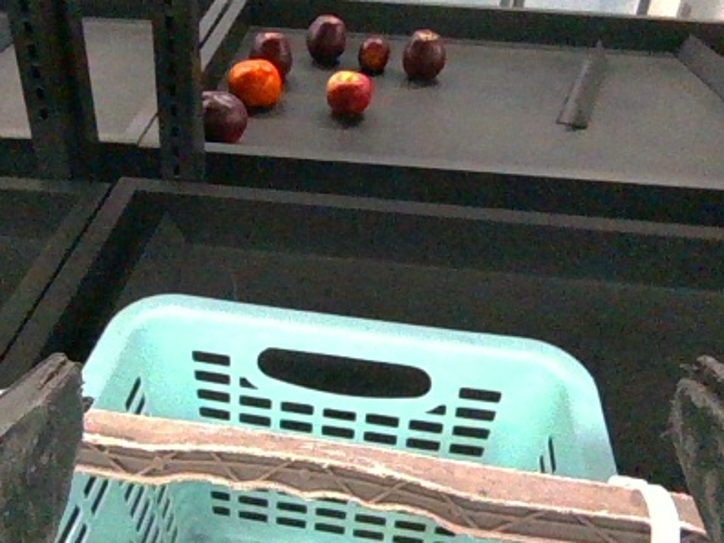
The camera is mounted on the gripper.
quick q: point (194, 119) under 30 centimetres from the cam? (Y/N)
N

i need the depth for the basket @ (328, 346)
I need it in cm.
Roughly 47.2 centimetres.

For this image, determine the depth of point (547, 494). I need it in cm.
It's about 23.8 centimetres away.

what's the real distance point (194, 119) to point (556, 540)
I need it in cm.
67.9 centimetres

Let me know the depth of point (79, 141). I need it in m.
That's 0.853 metres.

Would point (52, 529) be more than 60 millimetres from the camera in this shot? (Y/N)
Y

